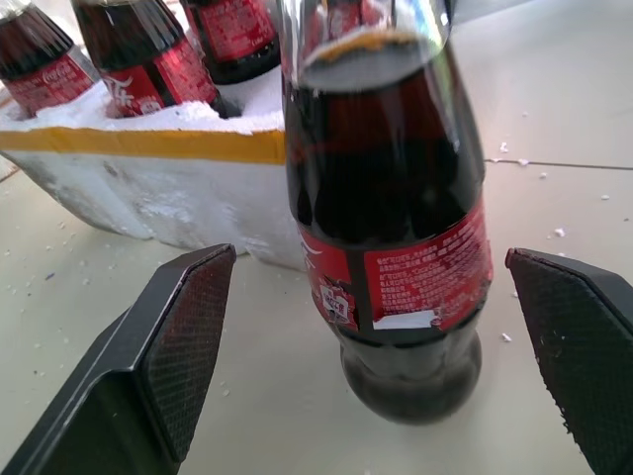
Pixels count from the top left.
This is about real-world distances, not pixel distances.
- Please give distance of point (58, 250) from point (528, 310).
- About 33.4 cm
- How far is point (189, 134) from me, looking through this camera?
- About 16.3 cm
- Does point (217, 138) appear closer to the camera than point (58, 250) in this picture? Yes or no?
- Yes
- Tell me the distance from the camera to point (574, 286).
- About 7.5 cm
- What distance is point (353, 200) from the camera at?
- About 8.5 cm
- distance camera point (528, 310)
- About 9.1 cm
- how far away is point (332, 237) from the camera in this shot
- About 9.3 cm
